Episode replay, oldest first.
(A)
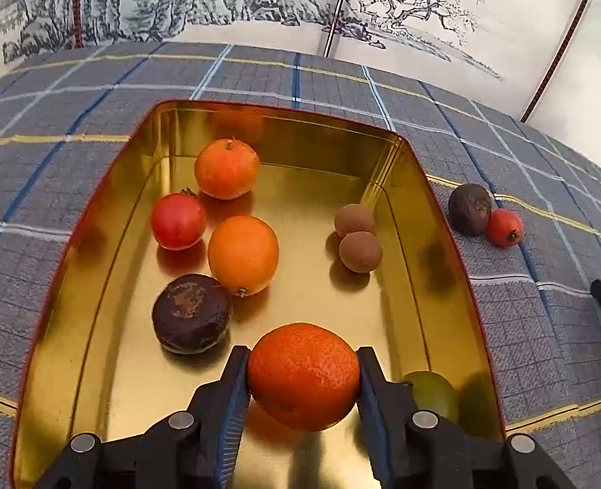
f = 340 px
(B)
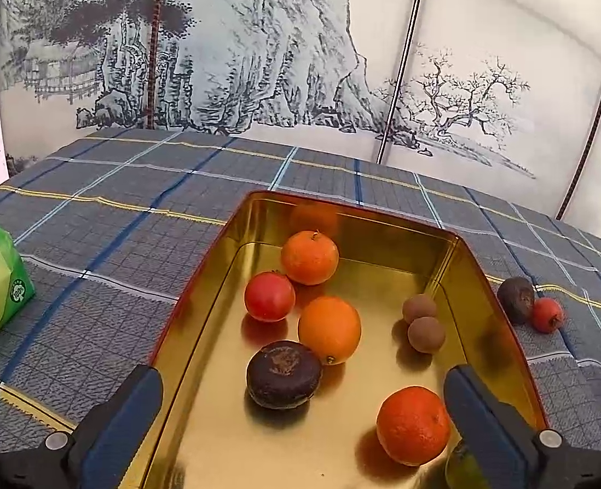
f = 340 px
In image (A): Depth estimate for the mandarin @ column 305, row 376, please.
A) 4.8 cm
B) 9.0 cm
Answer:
B
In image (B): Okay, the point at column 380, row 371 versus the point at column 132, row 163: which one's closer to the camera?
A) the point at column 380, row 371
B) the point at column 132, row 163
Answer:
A
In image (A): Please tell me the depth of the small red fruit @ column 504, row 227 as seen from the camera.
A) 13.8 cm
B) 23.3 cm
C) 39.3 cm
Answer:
B
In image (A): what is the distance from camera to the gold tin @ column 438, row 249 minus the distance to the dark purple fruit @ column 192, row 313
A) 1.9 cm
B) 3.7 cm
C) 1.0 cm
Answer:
B
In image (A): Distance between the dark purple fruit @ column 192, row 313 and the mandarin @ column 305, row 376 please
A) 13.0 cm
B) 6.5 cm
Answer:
B
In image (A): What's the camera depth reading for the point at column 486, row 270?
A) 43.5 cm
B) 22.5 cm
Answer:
B
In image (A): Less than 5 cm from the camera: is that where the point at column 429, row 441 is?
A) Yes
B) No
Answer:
B
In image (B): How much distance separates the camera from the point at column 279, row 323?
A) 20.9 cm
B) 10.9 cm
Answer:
A
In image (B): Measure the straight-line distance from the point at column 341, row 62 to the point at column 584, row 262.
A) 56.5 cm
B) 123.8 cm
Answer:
A
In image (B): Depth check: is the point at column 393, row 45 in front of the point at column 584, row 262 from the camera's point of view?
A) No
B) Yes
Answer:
A
